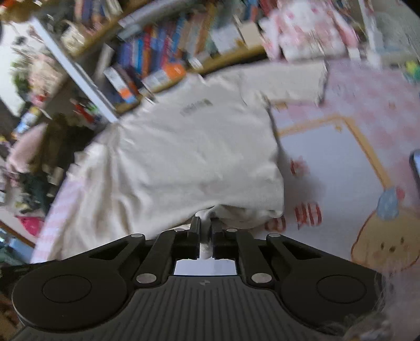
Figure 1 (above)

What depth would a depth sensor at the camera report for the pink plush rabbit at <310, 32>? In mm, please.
299 millimeters
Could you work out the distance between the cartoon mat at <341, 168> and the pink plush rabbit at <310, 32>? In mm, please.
338 millimeters
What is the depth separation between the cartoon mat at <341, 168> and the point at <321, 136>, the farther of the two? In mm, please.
40 millimeters
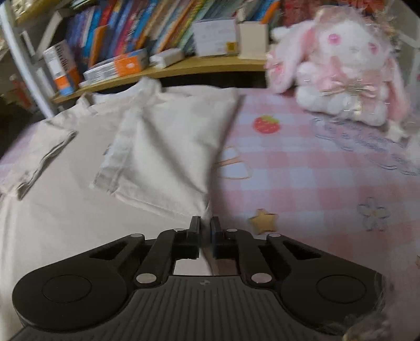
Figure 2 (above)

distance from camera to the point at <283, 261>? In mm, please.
64 millimeters
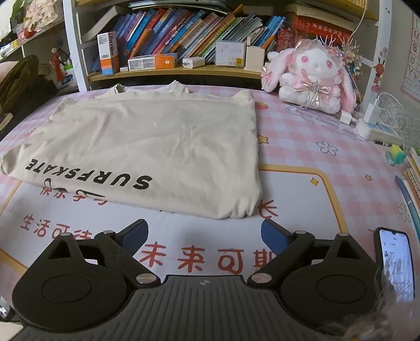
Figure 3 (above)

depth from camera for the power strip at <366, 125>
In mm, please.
317 millimeters
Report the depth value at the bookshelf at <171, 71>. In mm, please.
496 millimeters
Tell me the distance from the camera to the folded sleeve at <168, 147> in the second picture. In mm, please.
240 millimeters
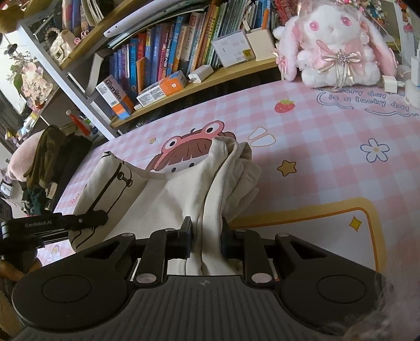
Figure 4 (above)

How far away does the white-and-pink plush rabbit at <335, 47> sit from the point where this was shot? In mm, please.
211 millimeters
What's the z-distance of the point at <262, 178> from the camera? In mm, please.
239 millimeters
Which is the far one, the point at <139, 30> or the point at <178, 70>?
the point at <178, 70>
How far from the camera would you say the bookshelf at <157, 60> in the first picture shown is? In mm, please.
567 millimeters
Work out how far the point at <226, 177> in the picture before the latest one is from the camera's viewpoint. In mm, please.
241 millimeters
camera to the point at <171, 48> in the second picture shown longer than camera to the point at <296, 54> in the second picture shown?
yes
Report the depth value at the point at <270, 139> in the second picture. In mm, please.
229 millimeters
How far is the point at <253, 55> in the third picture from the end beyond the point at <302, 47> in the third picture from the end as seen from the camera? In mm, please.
99 millimeters
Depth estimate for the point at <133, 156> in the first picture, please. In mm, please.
428 millimeters
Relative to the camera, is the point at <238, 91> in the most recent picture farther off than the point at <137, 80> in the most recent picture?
no
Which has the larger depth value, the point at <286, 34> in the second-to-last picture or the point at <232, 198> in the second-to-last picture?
the point at <286, 34> in the second-to-last picture
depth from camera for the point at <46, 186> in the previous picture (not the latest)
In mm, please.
230 millimeters
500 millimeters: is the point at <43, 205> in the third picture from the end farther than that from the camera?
no
